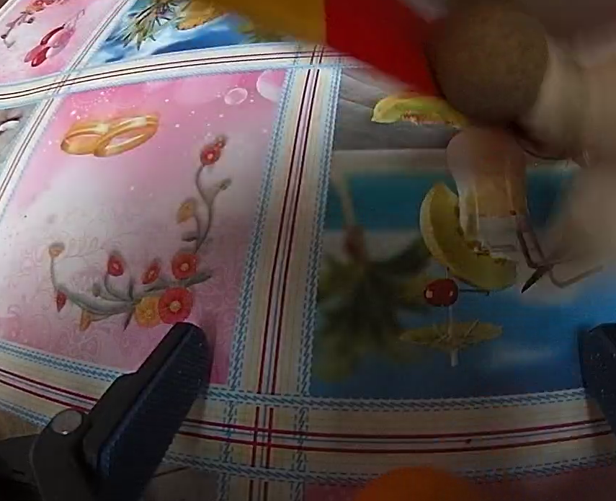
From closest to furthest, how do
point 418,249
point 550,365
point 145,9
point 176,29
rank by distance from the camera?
point 550,365
point 418,249
point 176,29
point 145,9

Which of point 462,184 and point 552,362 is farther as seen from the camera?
point 462,184

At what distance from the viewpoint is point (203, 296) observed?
12.9 centimetres

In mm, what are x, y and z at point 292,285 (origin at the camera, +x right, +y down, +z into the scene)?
(-4, 10, 127)

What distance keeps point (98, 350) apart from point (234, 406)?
0.160 ft

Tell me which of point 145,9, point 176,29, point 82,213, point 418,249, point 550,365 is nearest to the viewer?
point 550,365

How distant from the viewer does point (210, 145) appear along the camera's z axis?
15.9 centimetres

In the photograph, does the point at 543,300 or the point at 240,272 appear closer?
the point at 543,300

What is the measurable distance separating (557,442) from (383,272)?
0.07 meters

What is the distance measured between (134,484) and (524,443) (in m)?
0.09

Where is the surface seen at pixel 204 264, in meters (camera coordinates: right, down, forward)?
(-0.032, 0.005, 0.135)

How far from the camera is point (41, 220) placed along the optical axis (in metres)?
0.15

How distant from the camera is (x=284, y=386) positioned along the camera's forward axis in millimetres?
113

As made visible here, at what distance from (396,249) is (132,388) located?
0.08 metres

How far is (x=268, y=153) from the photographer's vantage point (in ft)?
0.50

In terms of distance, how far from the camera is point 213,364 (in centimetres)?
11.9

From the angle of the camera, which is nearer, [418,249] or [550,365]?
[550,365]

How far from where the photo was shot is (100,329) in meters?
0.13

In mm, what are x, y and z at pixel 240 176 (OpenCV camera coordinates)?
(-24, -25, 150)

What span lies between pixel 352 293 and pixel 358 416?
0.03 m

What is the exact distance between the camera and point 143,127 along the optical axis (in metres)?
0.17

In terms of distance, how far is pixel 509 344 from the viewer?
0.11 m

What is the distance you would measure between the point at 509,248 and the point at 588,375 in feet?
0.15
